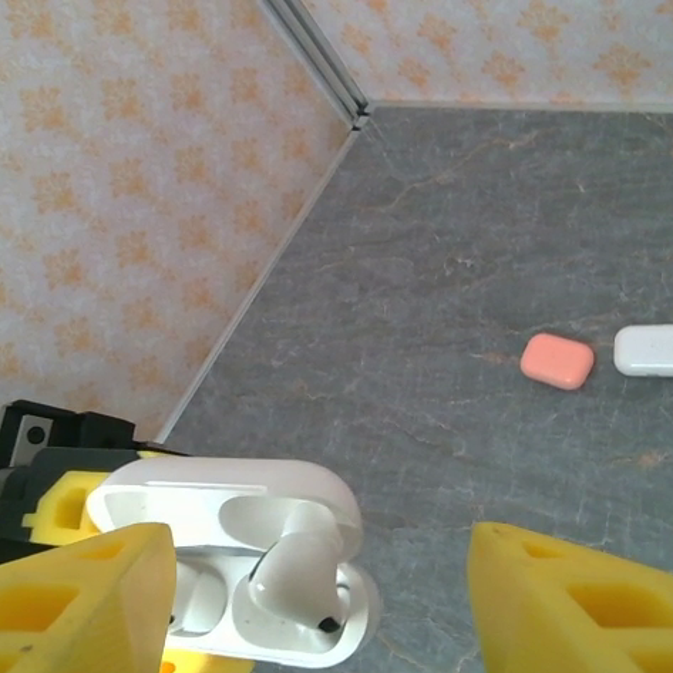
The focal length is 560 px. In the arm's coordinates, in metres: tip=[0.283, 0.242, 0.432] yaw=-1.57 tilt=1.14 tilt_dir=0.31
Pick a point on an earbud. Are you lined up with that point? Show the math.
Earbud: at (292, 582)
Going straight down, the gripper lands at: (654, 666)
Gap right in the picture ≈ -0.012 m
Gap up in the picture ≈ -0.004 m
Picture right, in the arm's axes = (cos(yaw), sin(yaw)) = (cos(-1.57), sin(-1.57)) = (0.001, -1.000)
Picture up, in the arm's axes = (-sin(yaw), cos(yaw)) = (1.000, 0.001)
Move = gap right × picture right + gap up × picture up = -0.012 × (0.001, -1.000) + (-0.004) × (1.000, 0.001) = (-0.004, 0.012) m
New position = tip + move = (0.283, 0.242) + (-0.004, 0.012) = (0.279, 0.254) m
Distance to move = √((-0.004)² + 0.012²) = 0.013 m
Lined up (within 0.02 m)? 0.013 < 0.02, so yes
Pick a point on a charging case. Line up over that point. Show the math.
Charging case: at (225, 508)
Going straight down, the gripper lands at: (654, 666)
Gap right in the picture ≈ -0.023 m
Gap up in the picture ≈ 0.010 m
Picture right, in the arm's axes = (cos(yaw), sin(yaw)) = (cos(-1.57), sin(-1.57)) = (0.001, -1.000)
Picture up, in the arm's axes = (-sin(yaw), cos(yaw)) = (1.000, 0.001)
Move = gap right × picture right + gap up × picture up = -0.023 × (0.001, -1.000) + 0.010 × (1.000, 0.001) = (0.010, 0.023) m
New position = tip + move = (0.283, 0.242) + (0.010, 0.023) = (0.293, 0.265) m
Distance to move = √(0.010² + 0.023²) = 0.025 m
Lined up before the move (within 0.02 m)? 0.025 ≥ 0.02, so no
